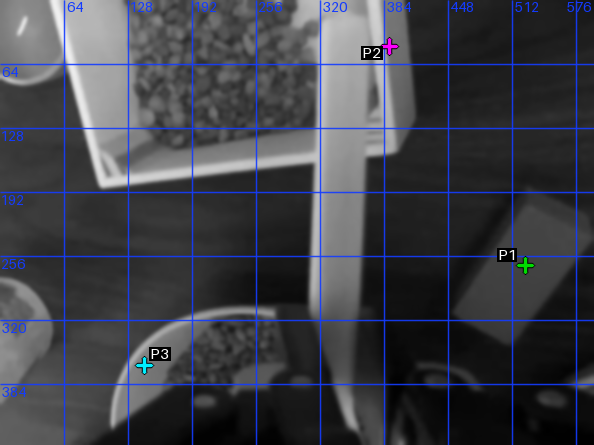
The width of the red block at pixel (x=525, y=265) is thirty-three millimetres.
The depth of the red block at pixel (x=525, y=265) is two hundred eighty-six millimetres.
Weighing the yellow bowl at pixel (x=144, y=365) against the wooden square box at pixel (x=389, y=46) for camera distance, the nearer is the wooden square box.
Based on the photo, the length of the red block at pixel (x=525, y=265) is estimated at sixty-five millimetres.
